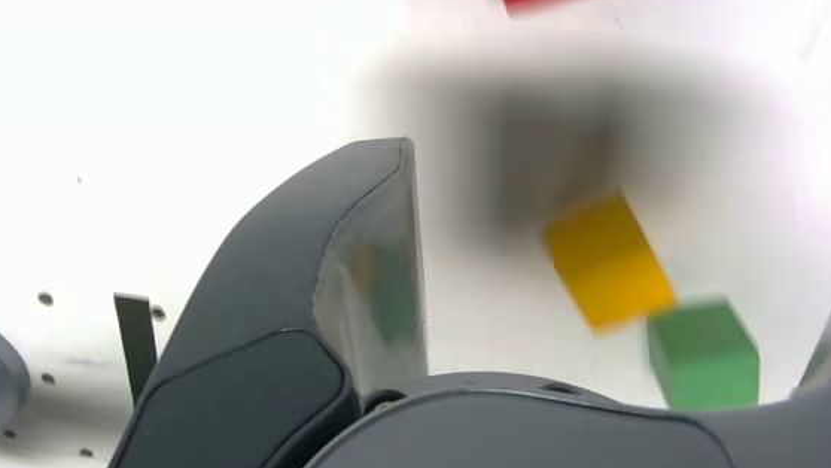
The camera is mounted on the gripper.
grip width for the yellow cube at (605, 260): 41 millimetres
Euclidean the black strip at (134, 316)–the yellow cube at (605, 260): 256 millimetres
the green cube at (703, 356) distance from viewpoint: 272 millimetres
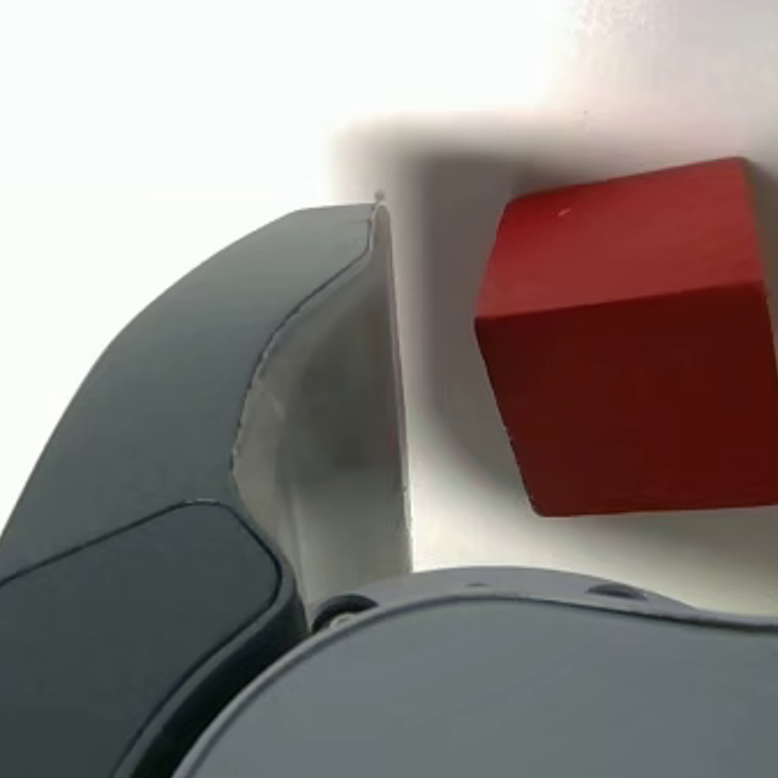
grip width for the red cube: 38 millimetres
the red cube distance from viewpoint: 121 millimetres
